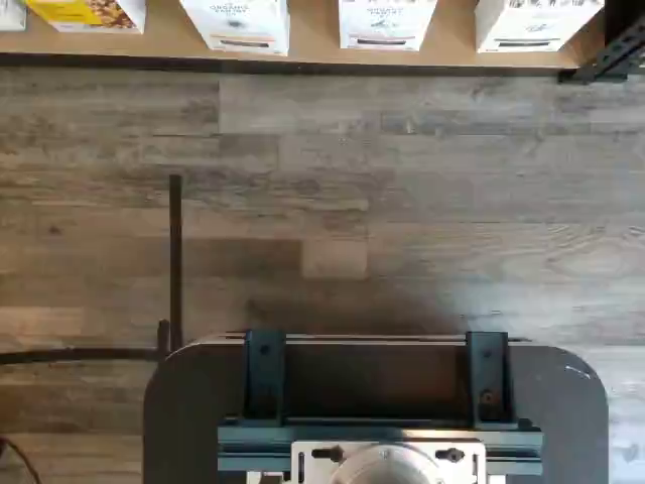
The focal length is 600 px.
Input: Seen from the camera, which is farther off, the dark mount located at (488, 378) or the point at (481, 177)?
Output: The point at (481, 177), it's more distant.
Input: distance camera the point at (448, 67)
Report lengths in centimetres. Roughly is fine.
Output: It's about 94 cm away.
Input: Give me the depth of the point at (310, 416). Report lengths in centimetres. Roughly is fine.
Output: About 66 cm.
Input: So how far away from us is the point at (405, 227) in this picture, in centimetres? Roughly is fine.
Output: I'd estimate 99 cm.
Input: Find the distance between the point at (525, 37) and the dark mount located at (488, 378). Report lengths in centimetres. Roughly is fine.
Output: Around 49 cm, point to point.
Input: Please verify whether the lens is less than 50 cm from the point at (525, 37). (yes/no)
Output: No
